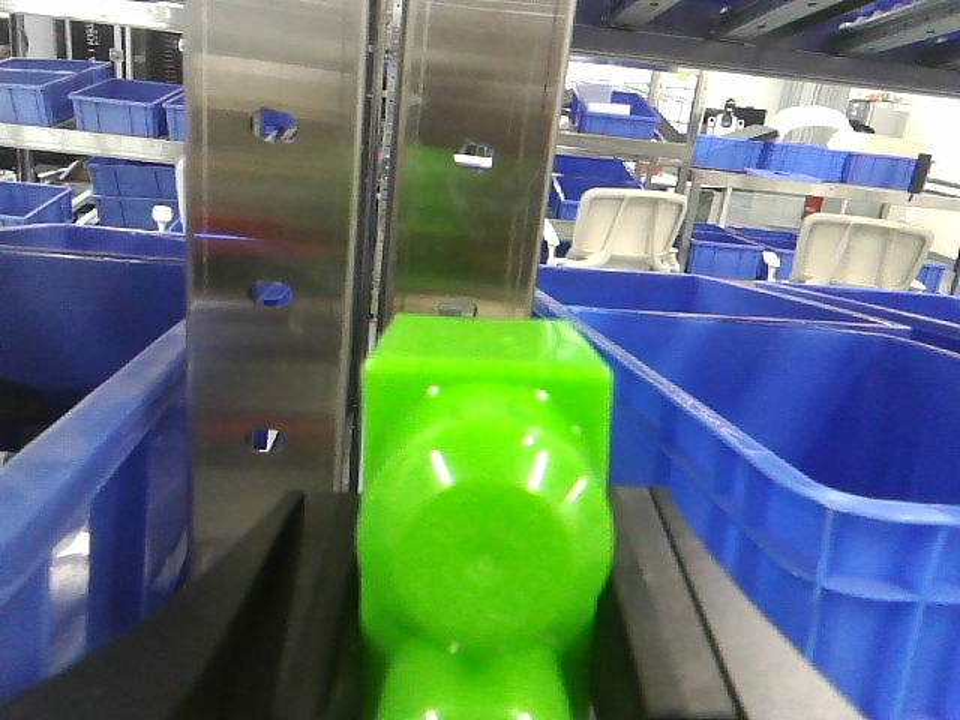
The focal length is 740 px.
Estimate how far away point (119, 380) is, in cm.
23.5
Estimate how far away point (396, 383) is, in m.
0.100
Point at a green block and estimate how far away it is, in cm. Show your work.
Pixel: (485, 536)
Opposite edges: (360, 517), (609, 517)
Size in pixels = 609 − 360 = 249 px
Actual size ≈ 3.0 cm
Distance from the camera = focal length × actual size / size in pixels = 740 × 3.0 / 249 = 8.9 cm
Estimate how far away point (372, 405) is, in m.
0.100
